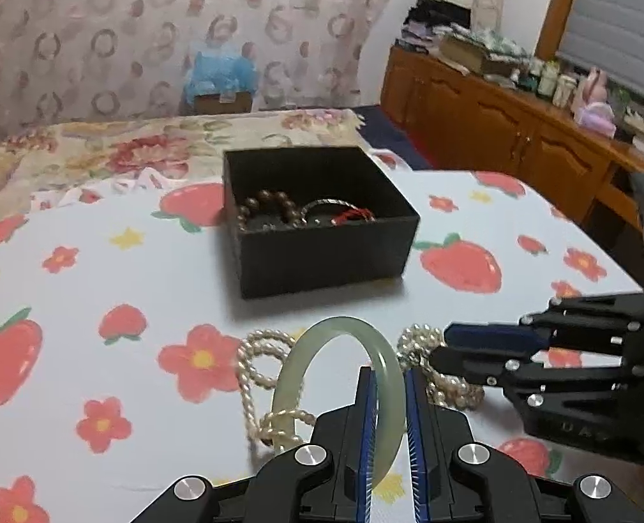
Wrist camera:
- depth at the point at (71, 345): 0.221 meters.
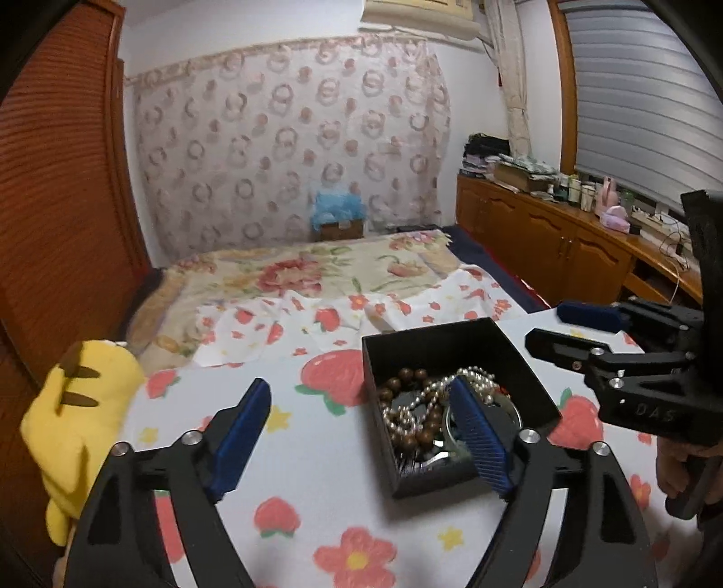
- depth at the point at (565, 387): 0.232 meters.
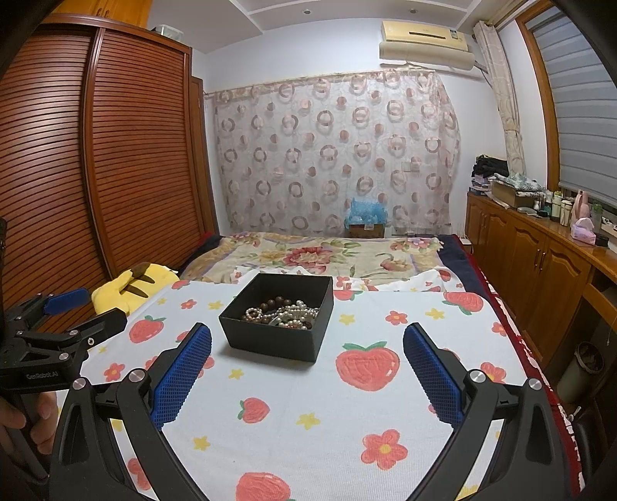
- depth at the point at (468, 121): 1.506 meters.
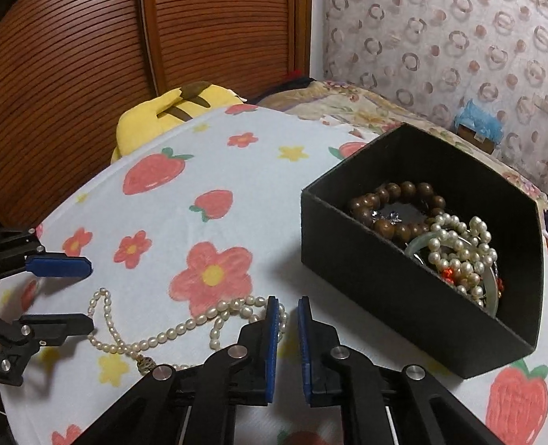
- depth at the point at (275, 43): 0.917 meters.
